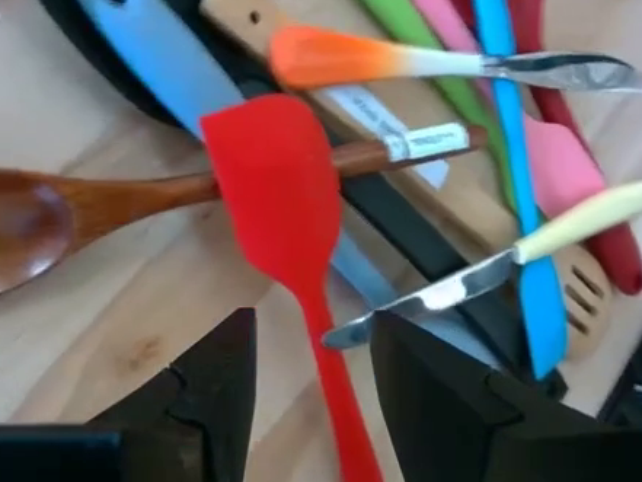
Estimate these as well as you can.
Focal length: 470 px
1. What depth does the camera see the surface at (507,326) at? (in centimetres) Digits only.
25.5
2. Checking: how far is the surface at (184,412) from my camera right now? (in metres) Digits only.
0.059
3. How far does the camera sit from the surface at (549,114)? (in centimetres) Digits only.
26.7
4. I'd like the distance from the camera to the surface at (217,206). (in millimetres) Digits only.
188
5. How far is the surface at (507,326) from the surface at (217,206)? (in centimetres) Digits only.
16.5
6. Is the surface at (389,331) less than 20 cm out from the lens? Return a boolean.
True
